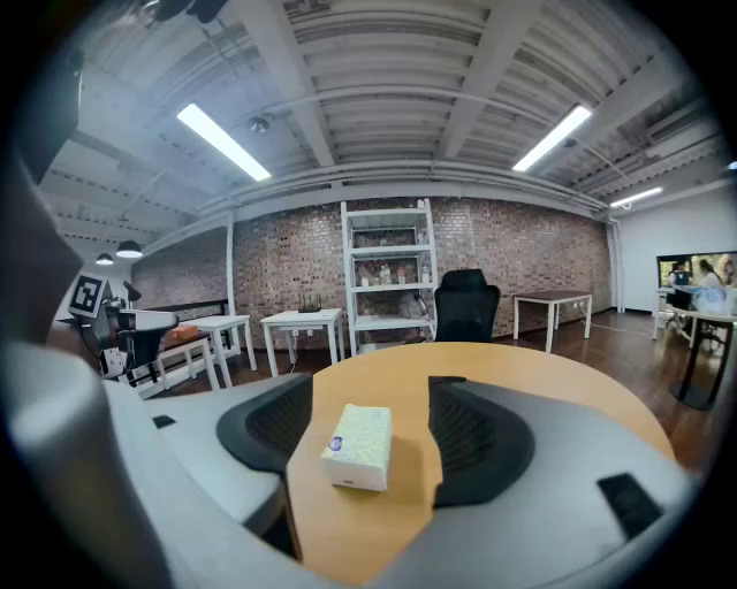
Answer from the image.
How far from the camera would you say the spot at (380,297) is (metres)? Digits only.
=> 2.390
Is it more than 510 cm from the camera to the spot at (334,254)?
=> Nope
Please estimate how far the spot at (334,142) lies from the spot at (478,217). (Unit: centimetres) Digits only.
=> 233.1
